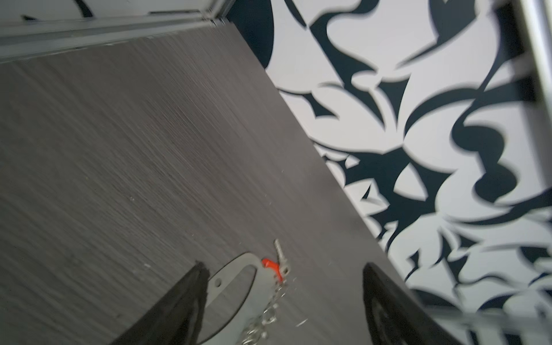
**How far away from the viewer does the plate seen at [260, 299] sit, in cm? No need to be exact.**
~26 cm

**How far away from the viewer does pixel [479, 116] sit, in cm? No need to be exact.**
~39 cm

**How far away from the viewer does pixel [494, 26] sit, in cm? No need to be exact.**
~31 cm

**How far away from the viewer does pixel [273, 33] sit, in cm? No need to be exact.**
~43 cm

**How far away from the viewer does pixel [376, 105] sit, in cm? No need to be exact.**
~44 cm

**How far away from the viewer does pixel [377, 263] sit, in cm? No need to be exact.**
~57 cm

